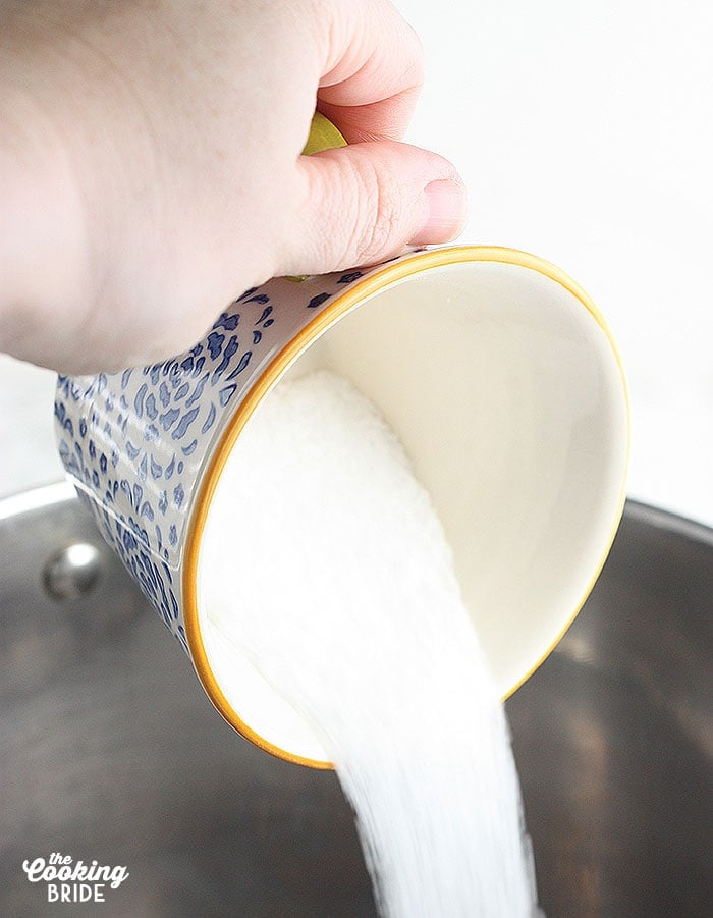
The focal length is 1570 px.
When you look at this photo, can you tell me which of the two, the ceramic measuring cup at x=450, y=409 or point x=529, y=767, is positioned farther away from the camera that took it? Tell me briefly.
Point x=529, y=767, by depth.
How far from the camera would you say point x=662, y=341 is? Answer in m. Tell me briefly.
Roughly 0.409 meters.
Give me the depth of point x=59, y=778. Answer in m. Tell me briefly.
0.368 meters.
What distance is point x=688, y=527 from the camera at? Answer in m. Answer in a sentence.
It's about 0.336 meters away.
